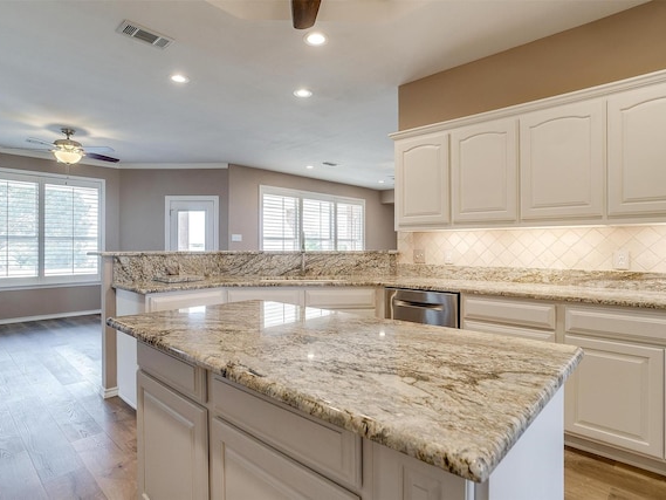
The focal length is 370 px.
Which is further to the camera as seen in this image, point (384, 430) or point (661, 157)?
point (661, 157)

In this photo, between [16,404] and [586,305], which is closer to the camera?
[586,305]

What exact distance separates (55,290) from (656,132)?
7.74 meters

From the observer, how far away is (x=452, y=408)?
688 millimetres

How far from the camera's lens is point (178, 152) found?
5.88 meters

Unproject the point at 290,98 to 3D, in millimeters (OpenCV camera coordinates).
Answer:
(-423, -1520, 3700)

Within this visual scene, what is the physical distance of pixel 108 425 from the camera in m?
2.57

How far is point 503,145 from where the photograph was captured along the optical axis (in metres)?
2.65

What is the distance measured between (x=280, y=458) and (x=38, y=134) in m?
5.87

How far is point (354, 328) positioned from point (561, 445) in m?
0.71

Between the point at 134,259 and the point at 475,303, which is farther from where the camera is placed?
the point at 134,259

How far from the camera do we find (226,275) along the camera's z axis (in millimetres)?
3649

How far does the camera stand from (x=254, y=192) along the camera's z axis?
697cm

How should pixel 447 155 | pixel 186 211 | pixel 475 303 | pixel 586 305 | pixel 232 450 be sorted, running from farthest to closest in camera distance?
pixel 186 211
pixel 447 155
pixel 475 303
pixel 586 305
pixel 232 450

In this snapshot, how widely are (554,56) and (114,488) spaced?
3.79 meters

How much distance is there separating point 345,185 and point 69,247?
5.64 meters

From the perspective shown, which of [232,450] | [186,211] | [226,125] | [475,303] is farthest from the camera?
[186,211]

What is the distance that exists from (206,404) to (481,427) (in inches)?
34.3

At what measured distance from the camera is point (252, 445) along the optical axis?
0.99 metres

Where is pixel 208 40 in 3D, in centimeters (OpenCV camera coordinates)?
(-89, -150, 264)

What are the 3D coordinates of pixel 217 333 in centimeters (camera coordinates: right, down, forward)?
(-40, 29, 128)

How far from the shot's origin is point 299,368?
920 millimetres

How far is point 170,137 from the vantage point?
5.04 m
